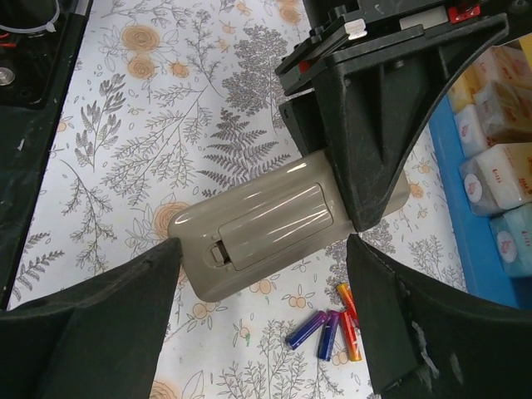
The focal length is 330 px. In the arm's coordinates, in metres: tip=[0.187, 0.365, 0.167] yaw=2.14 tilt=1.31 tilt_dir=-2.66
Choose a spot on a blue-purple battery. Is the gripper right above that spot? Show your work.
Blue-purple battery: at (329, 332)
Spot straight below the gripper: (258, 249)
Offset right in the picture ≈ 0.102 m
Offset up in the picture ≈ -0.028 m
Picture right, in the arm's axes = (cos(yaw), sin(yaw)) = (cos(2.14), sin(2.14)) = (-0.539, 0.842)
Picture up, in the arm's axes = (-sin(yaw), cos(yaw)) = (-0.842, -0.539)
Move = offset right · picture right + offset up · picture up = 0.102 · (-0.539, 0.842) + (-0.028) · (-0.842, -0.539) = (-0.031, 0.101) m
New position = tip + move = (0.187, 0.365) + (-0.031, 0.101) = (0.156, 0.466) m
Distance to move = √((-0.031)² + 0.101²) = 0.106 m
Lined up (within 0.02 m)? 0.106 ≥ 0.02, so no
